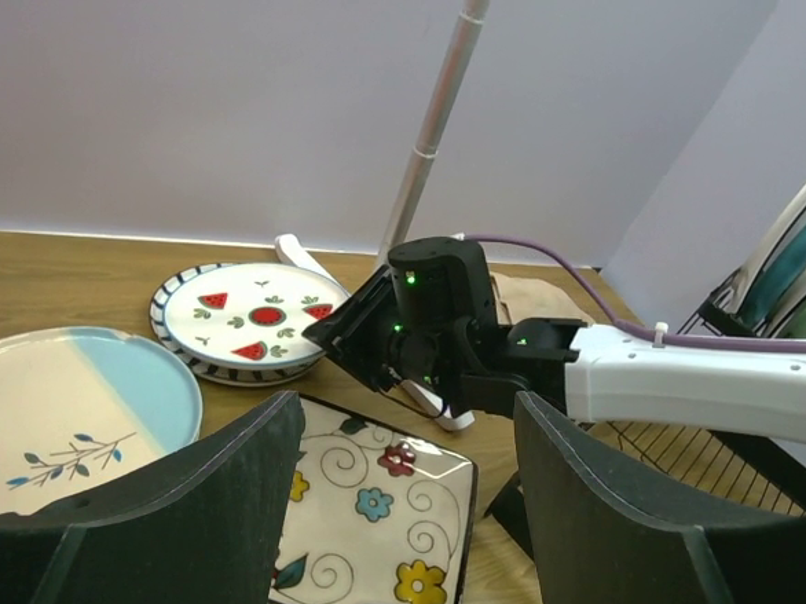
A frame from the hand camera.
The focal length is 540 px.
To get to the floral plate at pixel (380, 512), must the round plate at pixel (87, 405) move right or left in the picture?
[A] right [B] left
[A] right
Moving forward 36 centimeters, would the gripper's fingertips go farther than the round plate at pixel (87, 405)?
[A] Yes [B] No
[A] Yes
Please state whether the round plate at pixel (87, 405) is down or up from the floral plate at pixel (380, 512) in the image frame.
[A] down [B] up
[B] up
